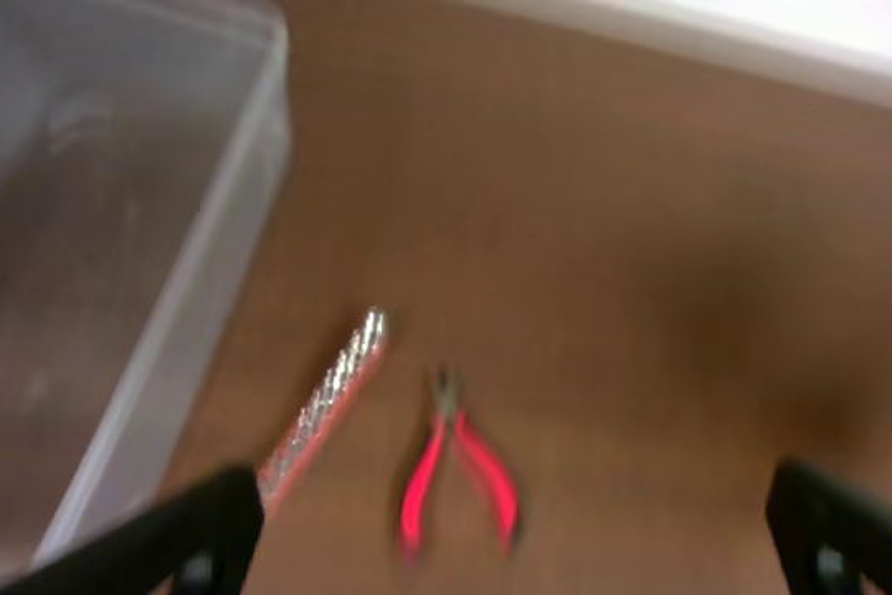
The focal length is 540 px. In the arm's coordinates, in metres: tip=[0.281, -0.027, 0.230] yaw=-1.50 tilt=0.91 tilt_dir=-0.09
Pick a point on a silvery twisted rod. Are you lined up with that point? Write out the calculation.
Silvery twisted rod: pixel (327, 397)
Where the gripper would land if lowered straight down: (431, 529)
Offset right in the picture ≈ -0.068 m
Offset up in the picture ≈ 0.073 m
Picture right, in the arm's axes = (cos(yaw), sin(yaw)) = (cos(-1.50), sin(-1.50)) = (0.071, -0.997)
Picture up, in the arm's axes = (-sin(yaw), cos(yaw)) = (0.997, 0.071)
Move = offset right × picture right + offset up × picture up = -0.068 × (0.071, -0.997) + 0.073 × (0.997, 0.071) = (0.068, 0.073) m
New position = tip + move = (0.281, -0.027) + (0.068, 0.073) = (0.349, 0.046) m
Length of the move = √(0.068² + 0.073²) = 0.100 m
Lined up (within 0.02 m)? 0.100 ≥ 0.02, so no
